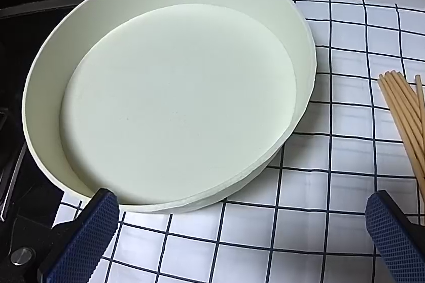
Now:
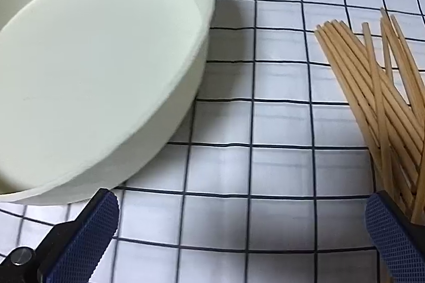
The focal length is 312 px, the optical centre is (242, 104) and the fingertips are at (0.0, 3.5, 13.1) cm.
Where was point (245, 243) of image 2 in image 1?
[323, 247]
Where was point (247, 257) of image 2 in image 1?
[324, 259]
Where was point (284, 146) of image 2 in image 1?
[353, 173]
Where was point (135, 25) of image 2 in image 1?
[232, 63]
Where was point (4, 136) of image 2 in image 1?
[104, 149]
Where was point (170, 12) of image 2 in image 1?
[262, 56]
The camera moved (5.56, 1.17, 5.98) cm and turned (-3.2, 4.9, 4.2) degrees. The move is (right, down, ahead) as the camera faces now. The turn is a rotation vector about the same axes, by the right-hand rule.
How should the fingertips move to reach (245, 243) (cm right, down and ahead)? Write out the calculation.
Same point in image 1: (323, 247)
Lens distortion: too large to triangulate
Depth: about 19.7 cm
Right of the camera: about 0.2 cm
Down from the camera: about 9.4 cm
From the fingertips = (right, down, depth) - fingertips = (0.2, 9.4, 19.7) - (0.0, 3.5, 13.1) = (0.2, 5.9, 6.6) cm
Would closing now pinch that exact spot? no
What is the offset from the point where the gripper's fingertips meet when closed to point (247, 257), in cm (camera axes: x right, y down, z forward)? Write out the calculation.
Same point in image 1: (324, 259)
Lens distortion: too large to triangulate
Depth: about 19.2 cm
Right of the camera: about 0.3 cm
Down from the camera: about 10.3 cm
From the fingertips = (right, down, depth) - fingertips = (0.3, 10.3, 19.2) - (0.0, 3.5, 13.1) = (0.3, 6.8, 6.1) cm
Would closing now pinch that exact spot? no
